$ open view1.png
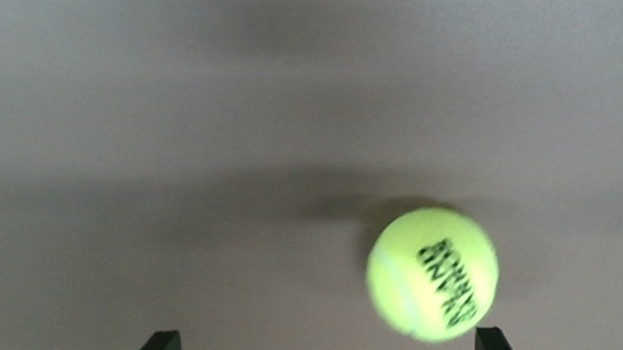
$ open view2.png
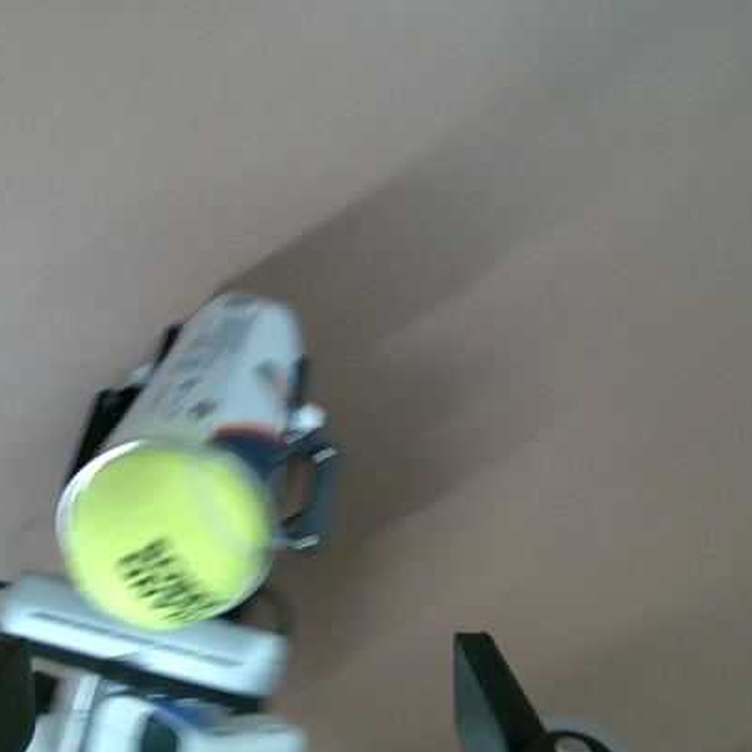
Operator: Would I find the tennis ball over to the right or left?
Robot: left
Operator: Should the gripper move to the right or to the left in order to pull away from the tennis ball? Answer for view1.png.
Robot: left
